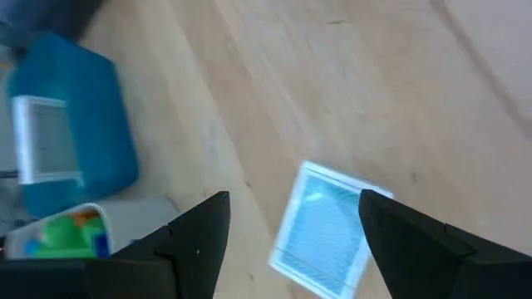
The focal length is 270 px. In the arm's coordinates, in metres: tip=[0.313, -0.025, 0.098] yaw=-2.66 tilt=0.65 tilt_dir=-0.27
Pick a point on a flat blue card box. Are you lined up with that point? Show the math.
Flat blue card box: at (324, 228)
Where the gripper would land if lowered vertically: (344, 188)
Gap right in the image ≈ -0.015 m
Gap up in the image ≈ -0.028 m
Image right, in the arm's axes = (cos(yaw), sin(yaw)) = (cos(-2.66), sin(-2.66)) = (-0.886, -0.463)
Image up, in the arm's axes = (-sin(yaw), cos(yaw)) = (0.463, -0.886)
Move = gap right × image right + gap up × image up = -0.015 × (-0.886, -0.463) + (-0.028) × (0.463, -0.886) = (0.000, 0.032) m
New position = tip + move = (0.313, -0.025) + (0.000, 0.032) = (0.313, 0.007) m
Distance to move = √(0.000² + 0.032²) = 0.032 m
Lined up (within 0.02 m)? 0.032 ≥ 0.02, so no
